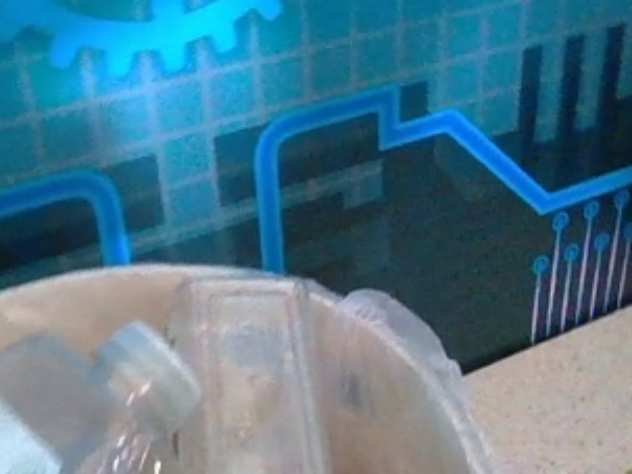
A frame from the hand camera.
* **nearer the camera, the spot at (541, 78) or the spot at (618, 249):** the spot at (541, 78)
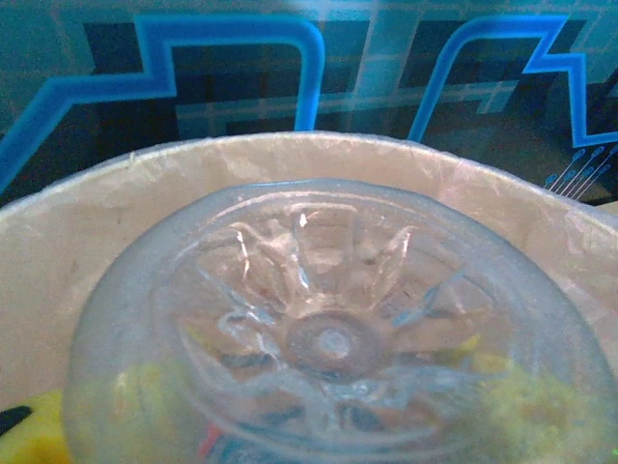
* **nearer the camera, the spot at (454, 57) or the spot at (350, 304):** the spot at (350, 304)
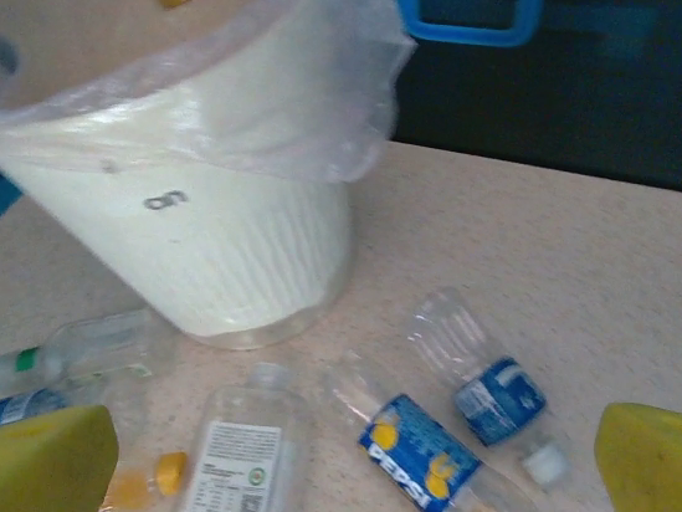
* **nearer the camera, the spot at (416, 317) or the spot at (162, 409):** the spot at (416, 317)
